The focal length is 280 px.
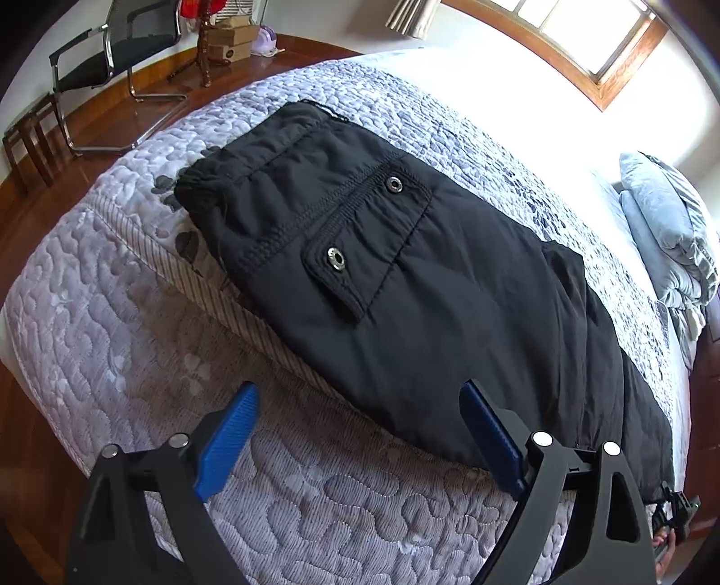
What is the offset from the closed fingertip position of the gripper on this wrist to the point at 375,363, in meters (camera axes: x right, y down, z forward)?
(0.007, -0.008, 0.000)

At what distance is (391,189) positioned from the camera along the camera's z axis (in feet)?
0.567

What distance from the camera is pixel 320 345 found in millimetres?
118

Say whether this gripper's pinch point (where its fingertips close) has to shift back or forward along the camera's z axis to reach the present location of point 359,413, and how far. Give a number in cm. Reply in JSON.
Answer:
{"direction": "forward", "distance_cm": 3.7}

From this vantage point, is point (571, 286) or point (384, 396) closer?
point (384, 396)

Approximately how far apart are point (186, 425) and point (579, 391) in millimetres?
290

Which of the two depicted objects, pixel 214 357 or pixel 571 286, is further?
pixel 571 286

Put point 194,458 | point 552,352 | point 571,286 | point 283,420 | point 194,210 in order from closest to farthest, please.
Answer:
point 194,458, point 194,210, point 283,420, point 552,352, point 571,286

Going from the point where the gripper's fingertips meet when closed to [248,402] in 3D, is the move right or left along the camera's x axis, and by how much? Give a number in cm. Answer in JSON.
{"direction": "left", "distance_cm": 4.4}

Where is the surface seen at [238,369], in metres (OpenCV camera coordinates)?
(-0.074, 0.038, 0.153)

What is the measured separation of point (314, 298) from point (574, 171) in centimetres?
111.9

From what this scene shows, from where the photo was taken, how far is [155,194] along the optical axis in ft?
0.541

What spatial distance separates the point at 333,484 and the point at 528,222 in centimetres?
42.0

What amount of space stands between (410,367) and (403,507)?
104mm

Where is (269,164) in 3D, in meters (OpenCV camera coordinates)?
(-0.054, -0.084, 0.142)

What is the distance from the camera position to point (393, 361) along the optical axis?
0.449ft

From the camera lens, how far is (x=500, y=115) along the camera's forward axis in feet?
2.079

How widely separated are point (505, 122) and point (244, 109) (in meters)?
0.759

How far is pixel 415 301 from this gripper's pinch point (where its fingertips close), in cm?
5.6

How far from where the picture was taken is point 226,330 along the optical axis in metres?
0.158

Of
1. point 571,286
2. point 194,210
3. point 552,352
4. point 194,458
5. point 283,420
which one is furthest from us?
point 571,286

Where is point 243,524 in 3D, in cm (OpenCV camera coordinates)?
(-6.6, 12.4, 11.0)

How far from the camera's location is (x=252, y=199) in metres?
0.125

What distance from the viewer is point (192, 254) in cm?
16.2

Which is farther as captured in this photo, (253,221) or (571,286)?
(571,286)

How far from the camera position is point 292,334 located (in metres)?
0.113

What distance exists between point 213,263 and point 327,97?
329 mm
